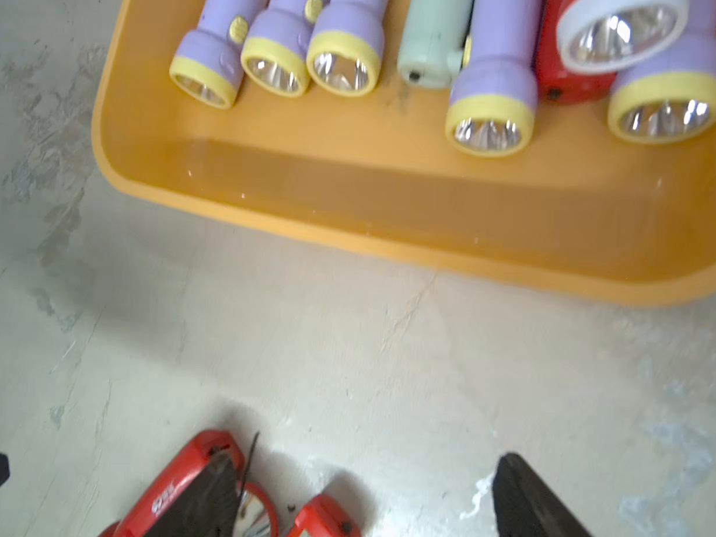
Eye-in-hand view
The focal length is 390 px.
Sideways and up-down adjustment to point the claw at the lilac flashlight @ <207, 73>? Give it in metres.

Left: 0.112 metres / up: 0.073 metres.

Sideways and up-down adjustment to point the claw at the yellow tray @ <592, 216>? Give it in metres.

Right: 0.123 metres / up: 0.010 metres.

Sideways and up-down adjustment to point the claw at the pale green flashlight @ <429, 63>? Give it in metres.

Right: 0.034 metres / up: 0.080 metres.

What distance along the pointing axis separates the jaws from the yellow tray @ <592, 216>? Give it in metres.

0.142 metres.

